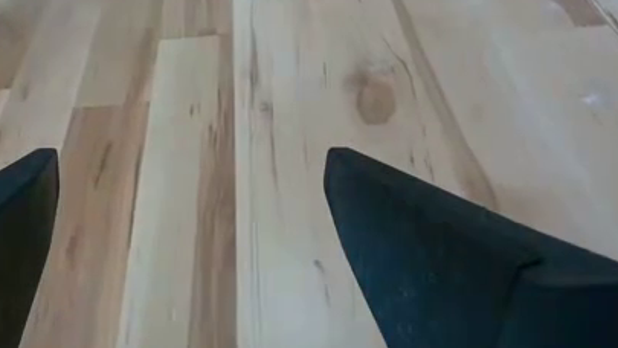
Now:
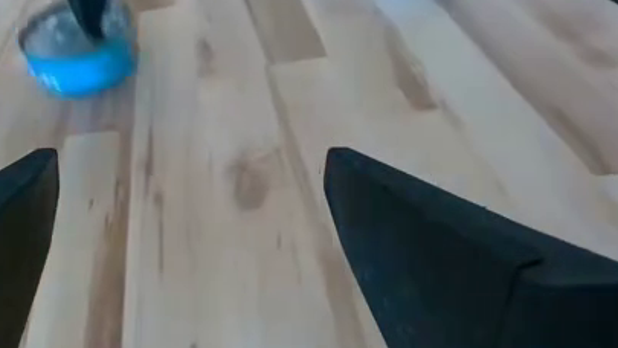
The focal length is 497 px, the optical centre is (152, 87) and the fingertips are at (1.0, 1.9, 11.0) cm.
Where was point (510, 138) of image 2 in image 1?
out of view
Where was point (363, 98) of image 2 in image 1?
[509, 10]
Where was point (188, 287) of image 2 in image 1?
[308, 202]
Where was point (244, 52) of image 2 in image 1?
out of view
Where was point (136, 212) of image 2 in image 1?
[242, 122]
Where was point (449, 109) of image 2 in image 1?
out of view
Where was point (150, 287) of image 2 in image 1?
[264, 201]
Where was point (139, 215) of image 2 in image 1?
[246, 125]
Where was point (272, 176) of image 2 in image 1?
[399, 89]
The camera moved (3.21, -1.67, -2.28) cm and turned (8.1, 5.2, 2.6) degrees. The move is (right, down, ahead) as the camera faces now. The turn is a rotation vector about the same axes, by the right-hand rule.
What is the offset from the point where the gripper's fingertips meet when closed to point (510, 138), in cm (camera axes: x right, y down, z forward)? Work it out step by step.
In image 1: out of view, so can't triangulate
Estimated depth ≈ 25.0 cm
Right of the camera ≈ 18.3 cm
Down from the camera ≈ 2.6 cm
Offset = (right, down, depth) - fingertips = (18.3, 2.6, 25.0) - (1.0, 1.9, 11.0) = (17.3, 0.7, 14.0) cm
Between the fingers? no
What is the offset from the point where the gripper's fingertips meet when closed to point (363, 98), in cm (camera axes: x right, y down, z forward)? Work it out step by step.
In image 1: (509, 10)
Lens distortion: small
Corrected for the turn = (509, 10) rotated by (-8.1, -5.2, -2.6) degrees = (439, 69)
Disparity in x = 439 - 363 = 76 px
Pixels from centre = 439 - 152 = 287 px
Depth = (focal length · move right - pixels from centre · move ahead) / disparity = (497 · 3.21 - 287 · (-2.28)) / 76 = (1595.37 - (-654.36)) / 76 = 2249.73 / 76 = 29.6 cm
Right of the camera = (x - centre x) · depth / focal length = (363 - 152) · 29.6 / 497 = 12.6 cm
Down from the camera = (y - centre y) · depth / focal length = (98 - 87) · 29.6 / 497 = 0.7 cm
Offset = (right, down, depth) - fingertips = (12.6, 0.7, 29.6) - (1.0, 1.9, 11.0) = (11.6, -1.2, 18.6) cm
Between the fingers? no
